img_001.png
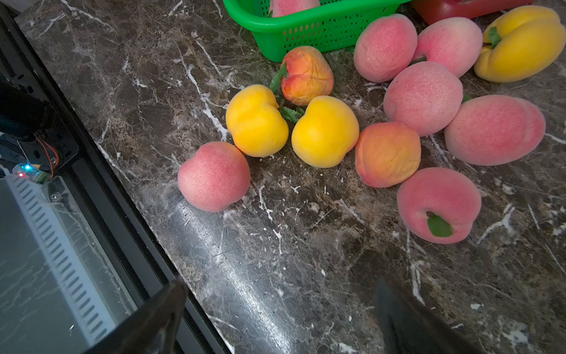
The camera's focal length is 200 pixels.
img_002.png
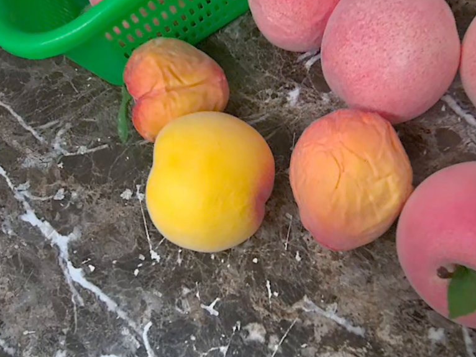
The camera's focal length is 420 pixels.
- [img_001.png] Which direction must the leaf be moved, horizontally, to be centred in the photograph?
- left
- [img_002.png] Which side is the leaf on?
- right
